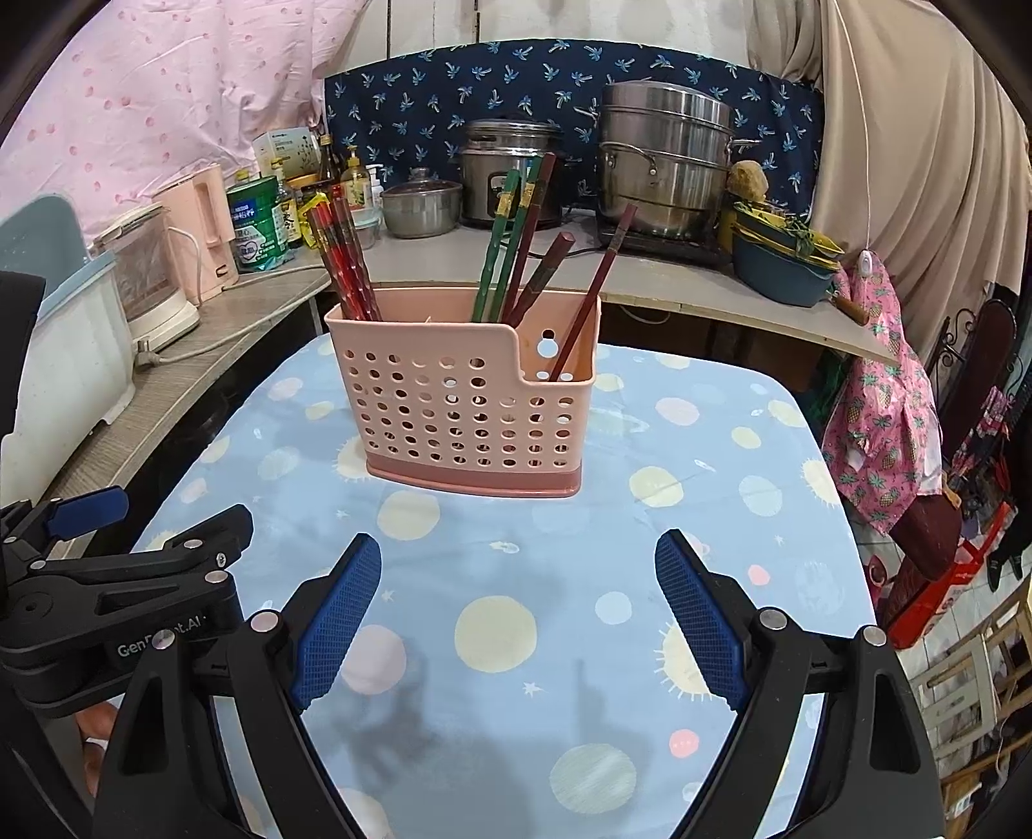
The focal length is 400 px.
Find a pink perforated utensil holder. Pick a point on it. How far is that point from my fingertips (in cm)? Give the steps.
Where the fingertips would meet: at (522, 544), depth ~ 12.9 cm
Pink perforated utensil holder: at (453, 406), depth ~ 26.8 cm
Forward = object depth - fingertip depth = 26.8 - 12.9 = 13.9 cm
Right of the fingertips ~ -4.5 cm
Down from the fingertips ~ -5.5 cm
Distance = sqrt(forward**2 + right**2 + down**2) = sqrt(13.9**2 + (-4.5)**2 + (-5.5)**2) = 15.6 cm
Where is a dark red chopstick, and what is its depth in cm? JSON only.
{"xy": [632, 208], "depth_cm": 24.0}
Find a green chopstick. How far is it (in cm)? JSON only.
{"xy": [503, 217], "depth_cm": 25.2}
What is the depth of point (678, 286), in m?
0.603
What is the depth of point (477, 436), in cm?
28.4
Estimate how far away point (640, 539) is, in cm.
28.3
